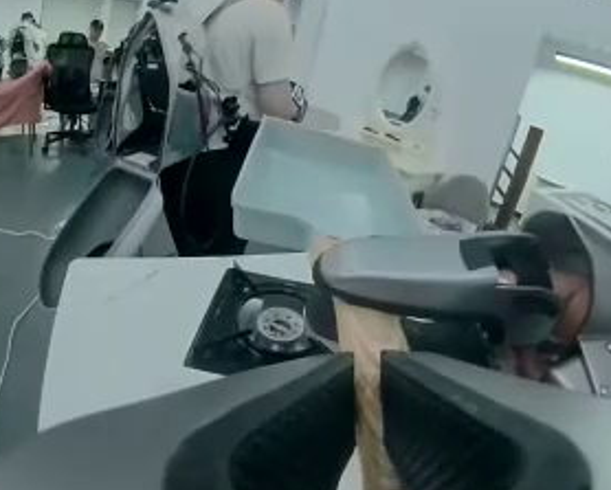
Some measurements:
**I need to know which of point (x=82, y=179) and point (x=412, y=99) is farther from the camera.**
point (x=82, y=179)

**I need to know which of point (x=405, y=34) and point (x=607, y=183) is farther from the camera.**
point (x=607, y=183)

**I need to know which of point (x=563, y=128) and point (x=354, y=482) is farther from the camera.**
point (x=563, y=128)

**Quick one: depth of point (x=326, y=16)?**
2.52 m

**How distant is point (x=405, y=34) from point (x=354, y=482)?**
2.61 m

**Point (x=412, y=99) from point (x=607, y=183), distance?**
3.32 m

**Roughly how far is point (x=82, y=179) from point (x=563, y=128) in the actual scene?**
5.47 m

